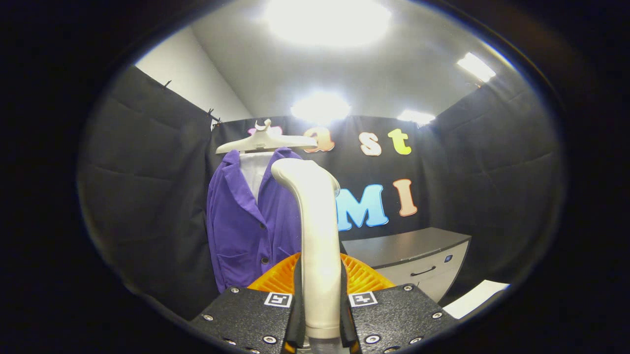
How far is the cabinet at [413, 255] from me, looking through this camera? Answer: 42.5 centimetres
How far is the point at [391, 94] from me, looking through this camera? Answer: 258.6 centimetres
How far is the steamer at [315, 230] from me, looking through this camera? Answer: 12.0 centimetres
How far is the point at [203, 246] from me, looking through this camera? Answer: 71.7 centimetres
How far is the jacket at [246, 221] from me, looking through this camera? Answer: 42.2 centimetres
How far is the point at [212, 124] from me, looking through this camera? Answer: 111.9 centimetres
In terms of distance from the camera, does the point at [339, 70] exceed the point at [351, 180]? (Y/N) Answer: Y
